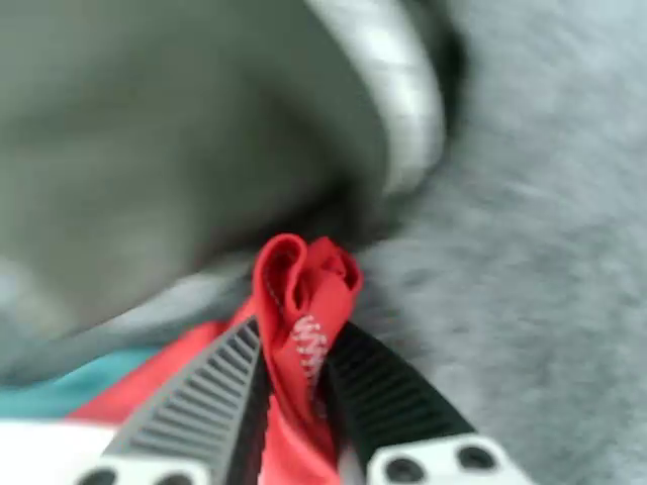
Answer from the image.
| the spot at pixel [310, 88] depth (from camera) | 0.136 metres |
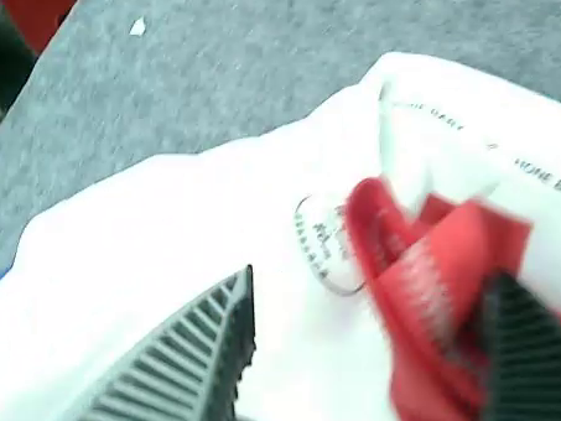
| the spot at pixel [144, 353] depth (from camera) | 0.100 metres |
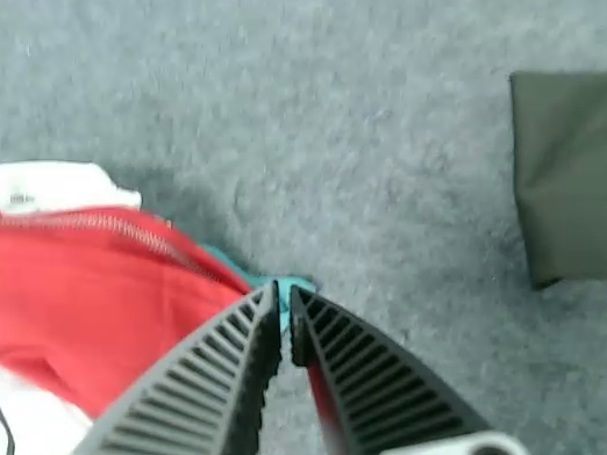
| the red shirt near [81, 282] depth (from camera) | 0.262 metres |
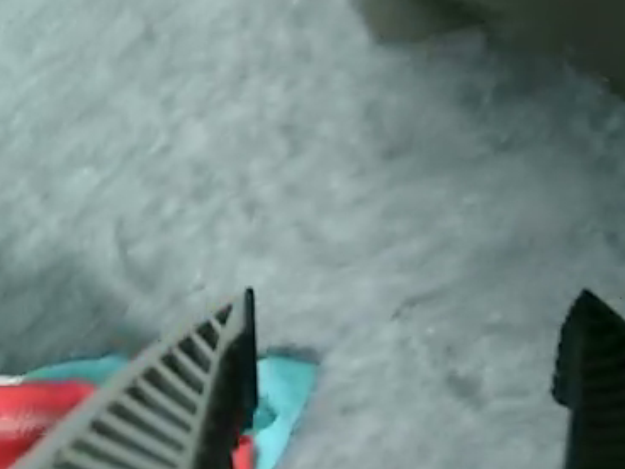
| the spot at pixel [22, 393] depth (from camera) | 0.245 metres |
